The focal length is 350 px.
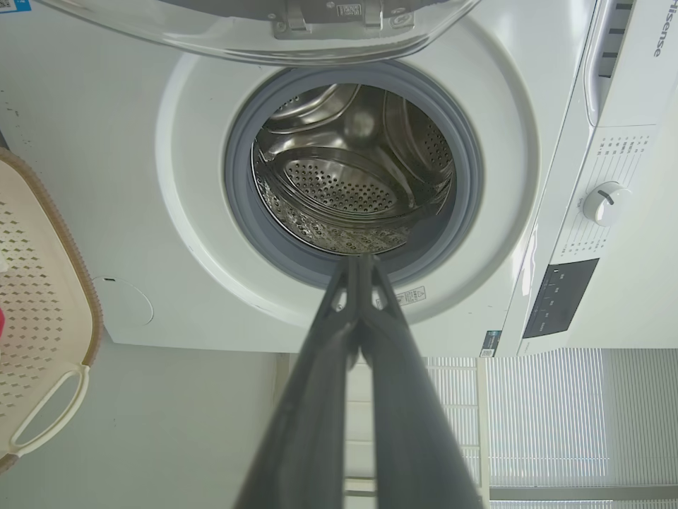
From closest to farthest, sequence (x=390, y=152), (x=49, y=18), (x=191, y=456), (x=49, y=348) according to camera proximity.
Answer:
1. (x=49, y=18)
2. (x=49, y=348)
3. (x=390, y=152)
4. (x=191, y=456)

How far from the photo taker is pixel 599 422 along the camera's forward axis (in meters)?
1.686

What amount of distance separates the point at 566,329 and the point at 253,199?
0.561 metres

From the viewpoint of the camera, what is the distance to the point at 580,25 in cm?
31.6

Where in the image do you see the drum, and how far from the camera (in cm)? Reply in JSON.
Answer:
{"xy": [353, 191], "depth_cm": 85.6}

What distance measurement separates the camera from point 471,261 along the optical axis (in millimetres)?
506

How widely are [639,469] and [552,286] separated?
1.887 meters

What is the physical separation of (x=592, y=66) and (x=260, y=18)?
34.3cm

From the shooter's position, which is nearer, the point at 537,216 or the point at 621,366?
the point at 537,216

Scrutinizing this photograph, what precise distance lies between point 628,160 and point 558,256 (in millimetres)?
153

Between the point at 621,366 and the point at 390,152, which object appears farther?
the point at 621,366

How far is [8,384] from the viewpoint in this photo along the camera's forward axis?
0.437m

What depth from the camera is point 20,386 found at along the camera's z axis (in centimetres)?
43.8

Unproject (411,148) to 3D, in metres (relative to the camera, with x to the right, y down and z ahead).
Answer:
(0.164, -0.241, 0.775)

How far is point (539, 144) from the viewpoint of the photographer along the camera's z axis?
15.31 inches

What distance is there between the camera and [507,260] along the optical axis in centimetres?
48.2

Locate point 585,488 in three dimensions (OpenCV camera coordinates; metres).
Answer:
(1.228, 1.175, 1.620)

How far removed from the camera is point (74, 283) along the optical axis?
469 millimetres
